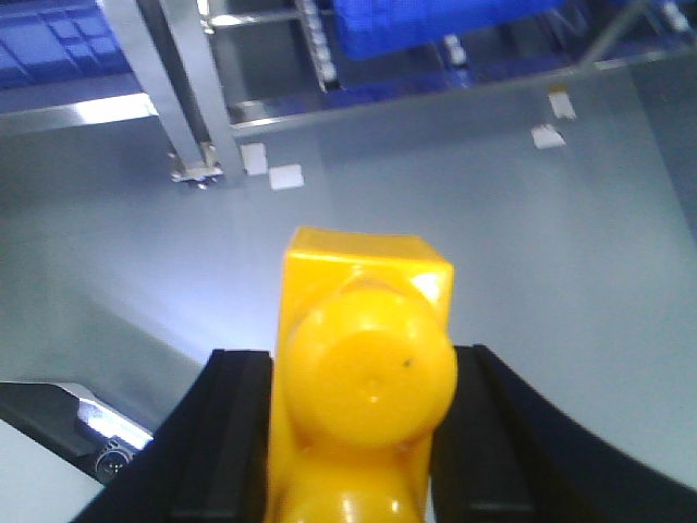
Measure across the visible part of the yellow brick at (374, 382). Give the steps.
True span ≈ 3.3 cm
Edges: (273, 374), (454, 389)
Apparent span = √((454 − 273)² + (389 − 374)²) = 182 px
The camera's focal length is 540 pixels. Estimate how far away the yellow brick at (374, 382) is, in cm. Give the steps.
Depth = focal length × true span / apparent span = 540 × 3.3 / 182 = 9.8 cm
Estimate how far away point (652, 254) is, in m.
1.239
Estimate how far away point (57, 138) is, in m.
1.142
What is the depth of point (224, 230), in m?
1.135
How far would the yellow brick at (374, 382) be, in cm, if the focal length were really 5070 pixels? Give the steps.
Depth = focal length × true span / apparent span = 5070 × 3.3 / 182 = 91.9 cm
